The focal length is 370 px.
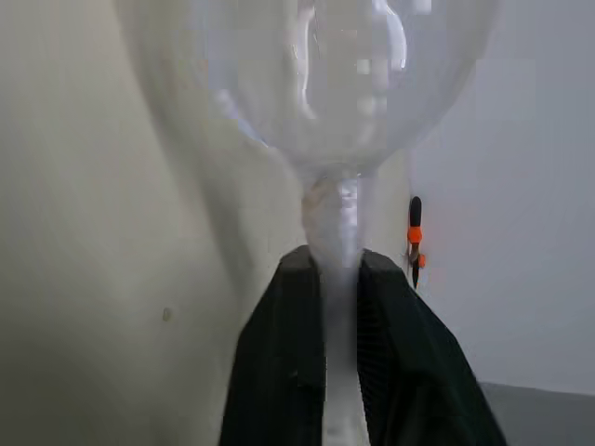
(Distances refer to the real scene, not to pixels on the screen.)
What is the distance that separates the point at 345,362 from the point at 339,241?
0.027 metres

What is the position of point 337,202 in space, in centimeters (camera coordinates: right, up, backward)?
(1.0, 0.5, -8.0)

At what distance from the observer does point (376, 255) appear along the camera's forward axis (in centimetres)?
8.0

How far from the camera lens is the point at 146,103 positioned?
0.087m

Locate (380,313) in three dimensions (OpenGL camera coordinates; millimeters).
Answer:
(16, -16, -66)

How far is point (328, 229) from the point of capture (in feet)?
0.260

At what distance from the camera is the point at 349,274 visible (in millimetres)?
78

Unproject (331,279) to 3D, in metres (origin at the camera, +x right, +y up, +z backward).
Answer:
(0.008, -0.012, -0.079)

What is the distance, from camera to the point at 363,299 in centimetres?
7.3

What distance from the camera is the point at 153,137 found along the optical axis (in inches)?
3.46

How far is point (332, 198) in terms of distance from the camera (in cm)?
8.0

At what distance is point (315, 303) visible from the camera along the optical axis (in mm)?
67

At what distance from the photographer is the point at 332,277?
0.079 m
